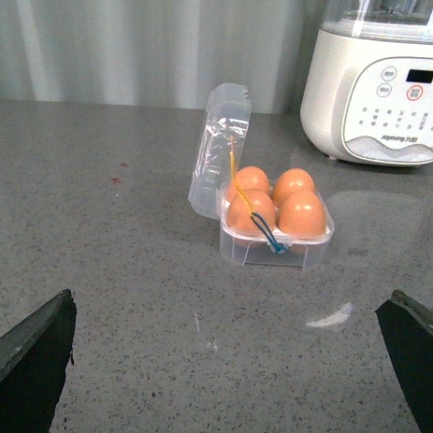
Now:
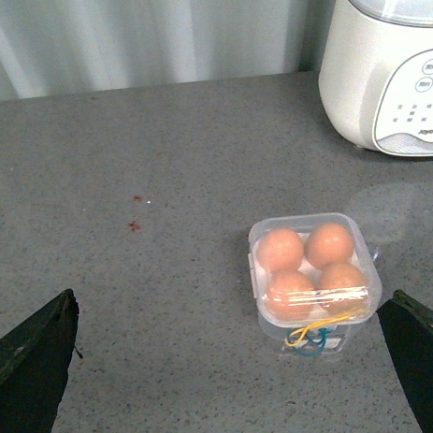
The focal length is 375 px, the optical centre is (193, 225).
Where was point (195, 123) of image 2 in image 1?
[188, 130]
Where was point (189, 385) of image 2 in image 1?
[140, 284]
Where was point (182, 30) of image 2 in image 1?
[189, 60]
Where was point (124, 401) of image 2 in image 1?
[72, 288]
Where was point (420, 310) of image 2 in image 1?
on the gripper
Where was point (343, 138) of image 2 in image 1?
[319, 151]
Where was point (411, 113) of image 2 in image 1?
[375, 117]
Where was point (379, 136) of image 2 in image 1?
[347, 137]
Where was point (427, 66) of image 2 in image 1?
[386, 73]
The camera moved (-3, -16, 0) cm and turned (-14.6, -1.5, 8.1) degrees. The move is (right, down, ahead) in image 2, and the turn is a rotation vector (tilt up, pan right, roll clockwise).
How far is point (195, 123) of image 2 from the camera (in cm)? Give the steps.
Match in image 1: (188, 130)
Lens distortion: small
With the camera's turn undone = (188, 130) rotated by (14.6, 1.5, -8.1) degrees = (176, 20)
Disparity in y = 20 − 123 = -103 px
Pixels from centre = 20 − 225 = -205 px
Depth = (focal length × move down − pixels from centre × move ahead) / disparity = (375 × (-16) − (-205) × 0) / (-103) = (-6000 − 0) / (-103) = -6000 / (-103) = 58.3 cm
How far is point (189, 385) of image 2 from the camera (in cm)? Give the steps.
Match in image 1: (140, 284)
Lens distortion: small
With the camera's turn undone = (140, 284) rotated by (14.6, 1.5, -8.1) degrees = (152, 194)
Disparity in y = 194 − 385 = -191 px
Pixels from centre = 194 − 225 = -31 px
Depth = (focal length × move down − pixels from centre × move ahead) / disparity = (375 × (-16) − (-31) × 0) / (-191) = (-6000 − 0) / (-191) = -6000 / (-191) = 31.4 cm
